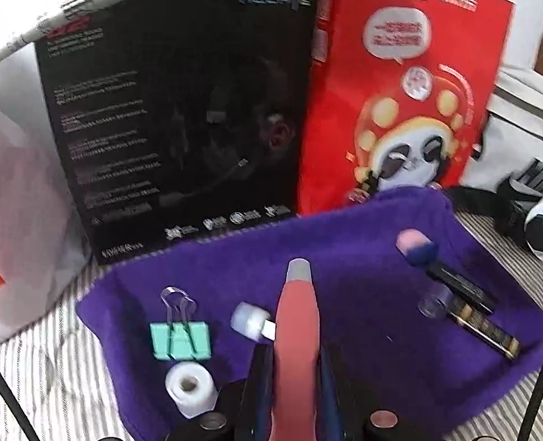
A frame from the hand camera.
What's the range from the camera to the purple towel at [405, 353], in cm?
23.6 centimeters.
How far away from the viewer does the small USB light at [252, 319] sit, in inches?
9.3 inches.
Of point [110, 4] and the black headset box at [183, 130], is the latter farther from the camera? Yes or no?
Yes.
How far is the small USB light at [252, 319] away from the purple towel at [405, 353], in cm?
12.2 centimeters.
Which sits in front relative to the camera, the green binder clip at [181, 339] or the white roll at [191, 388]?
The white roll.
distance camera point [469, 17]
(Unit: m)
0.257 meters.
